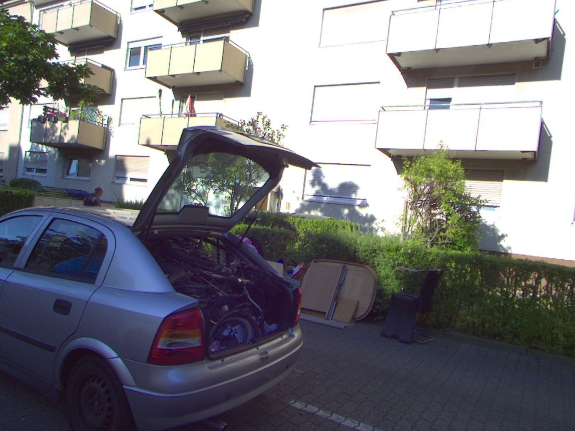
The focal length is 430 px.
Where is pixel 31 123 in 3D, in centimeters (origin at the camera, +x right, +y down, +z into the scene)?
(-1331, -462, 2208)

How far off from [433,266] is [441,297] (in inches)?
17.6

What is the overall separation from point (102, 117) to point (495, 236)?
59.8 ft

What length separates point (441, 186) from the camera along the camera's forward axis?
9.27m

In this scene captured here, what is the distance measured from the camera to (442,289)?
614cm

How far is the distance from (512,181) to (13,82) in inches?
481

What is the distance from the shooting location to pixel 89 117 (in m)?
20.5

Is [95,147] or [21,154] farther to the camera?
[21,154]

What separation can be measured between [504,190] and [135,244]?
40.1ft

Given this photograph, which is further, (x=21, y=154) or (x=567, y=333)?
(x=21, y=154)

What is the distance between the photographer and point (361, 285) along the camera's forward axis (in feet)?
21.8

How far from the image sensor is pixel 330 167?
15.3 meters

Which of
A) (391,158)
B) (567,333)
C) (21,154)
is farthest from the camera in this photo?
(21,154)

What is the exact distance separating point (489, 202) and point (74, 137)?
1796 centimetres

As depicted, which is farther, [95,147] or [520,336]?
[95,147]

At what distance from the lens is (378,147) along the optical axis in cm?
1281

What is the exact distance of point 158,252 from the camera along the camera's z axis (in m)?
3.23

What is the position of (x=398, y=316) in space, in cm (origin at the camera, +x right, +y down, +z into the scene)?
(150, 131, 581)

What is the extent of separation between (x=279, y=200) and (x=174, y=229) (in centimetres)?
1309

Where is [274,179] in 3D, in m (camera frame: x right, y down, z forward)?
(-0.11, -0.27, 3.40)

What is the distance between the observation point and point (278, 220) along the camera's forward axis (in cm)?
972

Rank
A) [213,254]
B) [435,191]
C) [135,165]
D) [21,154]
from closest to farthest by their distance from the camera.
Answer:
[213,254]
[435,191]
[135,165]
[21,154]

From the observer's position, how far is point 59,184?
23.2 metres
